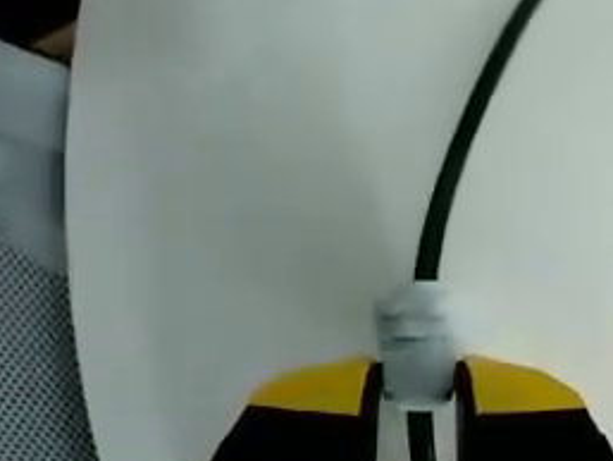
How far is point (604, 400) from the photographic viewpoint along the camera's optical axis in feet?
0.374

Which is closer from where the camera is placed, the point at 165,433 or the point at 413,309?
the point at 413,309

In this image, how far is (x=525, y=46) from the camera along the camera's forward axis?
150 mm

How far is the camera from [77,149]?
0.734ft

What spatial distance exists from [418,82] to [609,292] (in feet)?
0.304

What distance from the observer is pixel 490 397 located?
0.090 meters

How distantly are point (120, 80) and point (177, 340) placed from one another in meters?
0.129

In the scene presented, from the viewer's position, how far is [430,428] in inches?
5.06

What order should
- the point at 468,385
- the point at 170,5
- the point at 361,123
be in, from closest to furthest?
the point at 468,385, the point at 361,123, the point at 170,5

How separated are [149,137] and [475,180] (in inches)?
5.29

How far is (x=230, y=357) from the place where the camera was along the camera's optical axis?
0.162 metres

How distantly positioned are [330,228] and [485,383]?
0.078 m

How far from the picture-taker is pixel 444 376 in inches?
4.49

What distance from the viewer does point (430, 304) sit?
0.119m

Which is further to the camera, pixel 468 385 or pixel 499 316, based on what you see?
pixel 499 316

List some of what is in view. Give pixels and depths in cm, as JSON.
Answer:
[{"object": "gland", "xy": [418, 323], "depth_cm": 11.7}]

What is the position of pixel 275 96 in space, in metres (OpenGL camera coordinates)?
(-0.012, 0.049, -0.184)

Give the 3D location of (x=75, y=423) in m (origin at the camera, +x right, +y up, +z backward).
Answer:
(-0.104, -0.090, -0.198)
